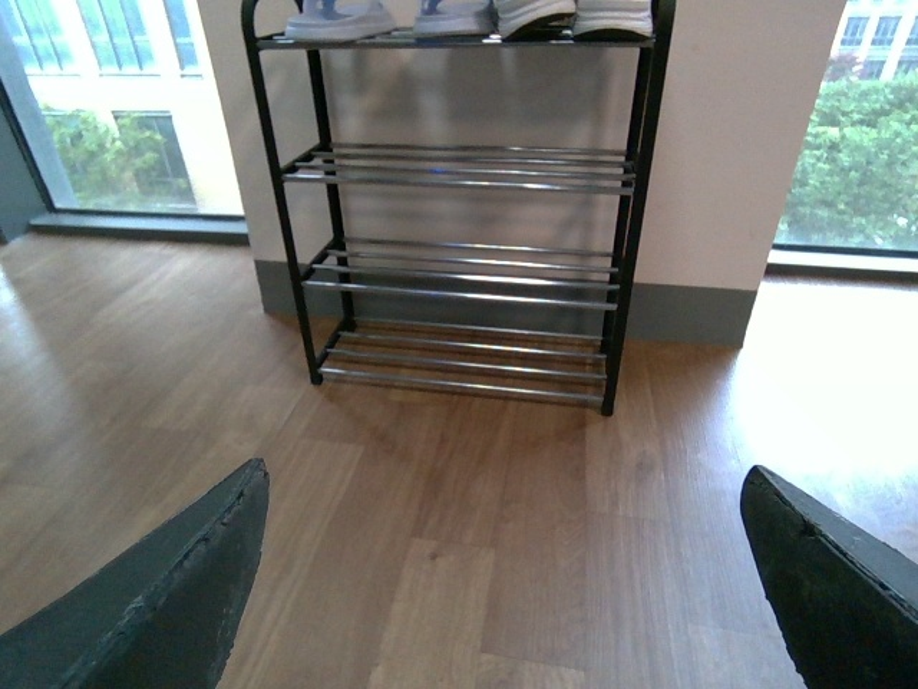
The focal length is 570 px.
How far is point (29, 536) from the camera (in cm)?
77.4
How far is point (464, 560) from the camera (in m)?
0.71
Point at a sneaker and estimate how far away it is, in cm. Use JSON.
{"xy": [346, 22], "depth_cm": 68.9}
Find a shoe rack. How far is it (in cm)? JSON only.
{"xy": [375, 340], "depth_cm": 110.2}
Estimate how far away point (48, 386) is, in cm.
104.5
